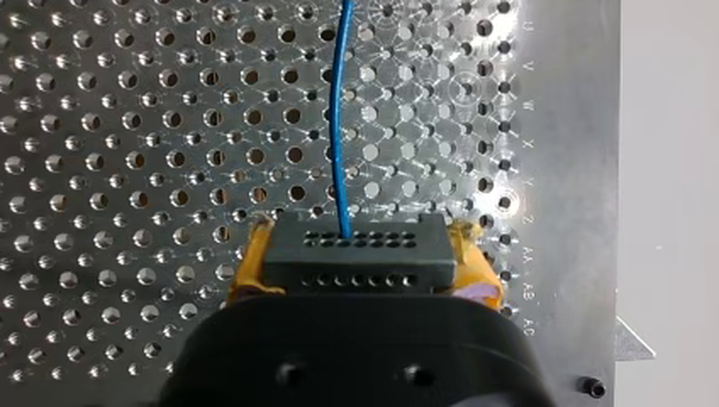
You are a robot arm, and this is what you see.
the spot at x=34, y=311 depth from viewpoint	277mm
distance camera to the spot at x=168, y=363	290mm
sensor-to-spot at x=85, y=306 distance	280mm
